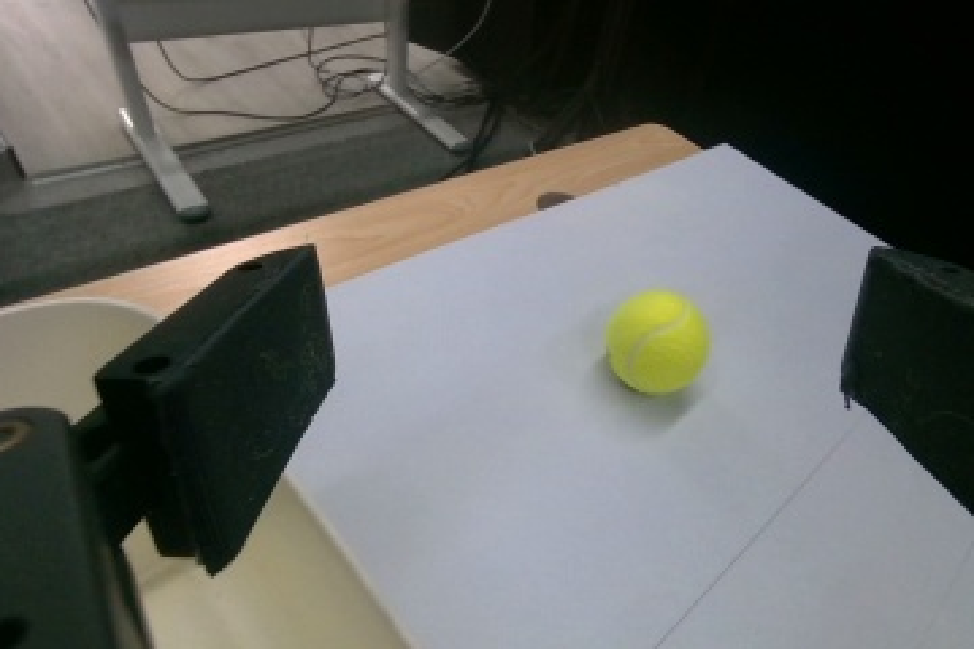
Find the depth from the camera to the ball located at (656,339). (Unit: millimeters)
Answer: Roughly 348 mm.
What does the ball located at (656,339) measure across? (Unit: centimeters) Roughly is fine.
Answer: Roughly 6 cm.
